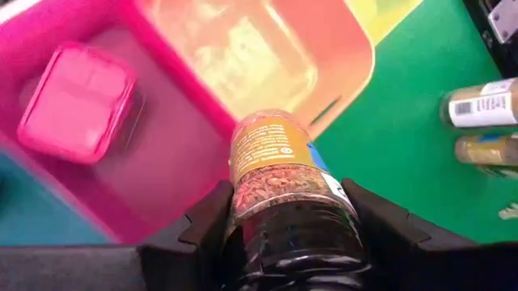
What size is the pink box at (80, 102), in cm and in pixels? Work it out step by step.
True size ≈ 7.1 cm
Edge pixels: (55, 156), (104, 53)
Size in the image = √((104 - 55)² + (156 - 53)²) = 114 px
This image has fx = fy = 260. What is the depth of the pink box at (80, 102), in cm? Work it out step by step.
Depth = focal length · true size / size in the image = 260 · 7.1 / 114 = 16.2 cm
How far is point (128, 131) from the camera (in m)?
0.244
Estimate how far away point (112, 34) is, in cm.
23.8
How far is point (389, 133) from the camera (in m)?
0.350
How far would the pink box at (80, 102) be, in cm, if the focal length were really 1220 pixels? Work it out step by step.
Depth = focal length · true size / size in the image = 1220 · 7.1 / 114 = 76.0 cm
